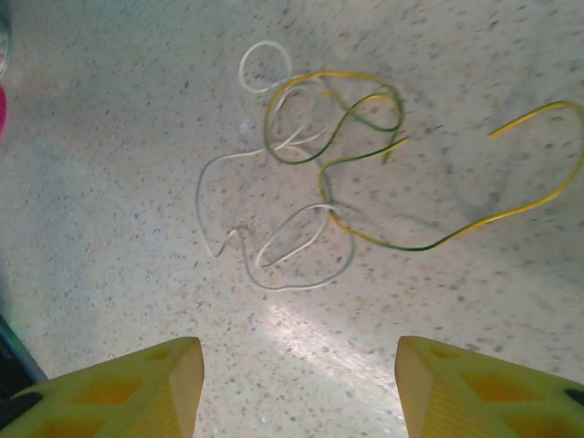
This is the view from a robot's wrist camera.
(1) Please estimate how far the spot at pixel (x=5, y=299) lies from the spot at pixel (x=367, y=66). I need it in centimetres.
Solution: The spot at pixel (x=5, y=299) and the spot at pixel (x=367, y=66) sit about 44.0 cm from each other.
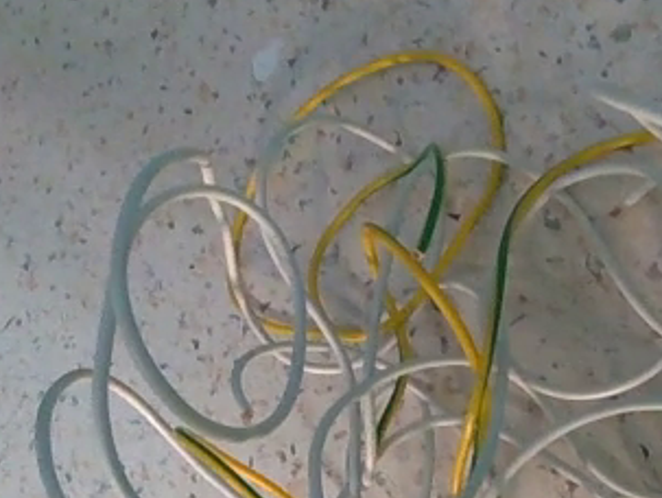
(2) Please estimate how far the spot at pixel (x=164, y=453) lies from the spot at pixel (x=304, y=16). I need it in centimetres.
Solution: The spot at pixel (x=164, y=453) and the spot at pixel (x=304, y=16) sit about 10.3 cm from each other.
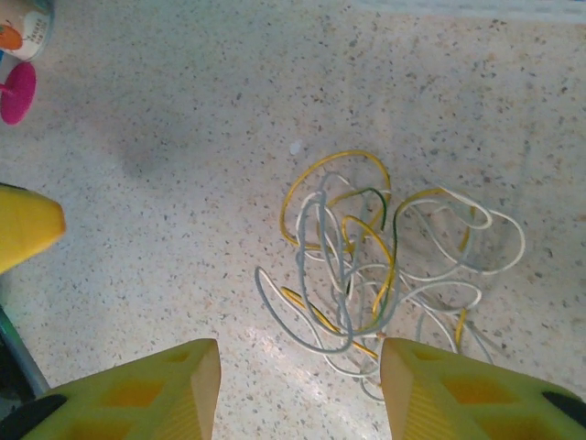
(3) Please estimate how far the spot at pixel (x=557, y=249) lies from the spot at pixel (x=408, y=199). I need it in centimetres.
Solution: The spot at pixel (x=557, y=249) and the spot at pixel (x=408, y=199) sit about 6.7 cm from each other.
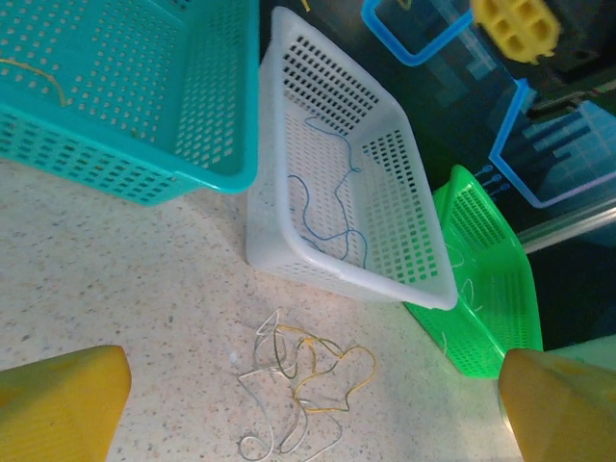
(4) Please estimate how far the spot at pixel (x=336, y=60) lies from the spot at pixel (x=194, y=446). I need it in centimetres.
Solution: The spot at pixel (x=336, y=60) and the spot at pixel (x=194, y=446) sit about 47.6 cm from each other.
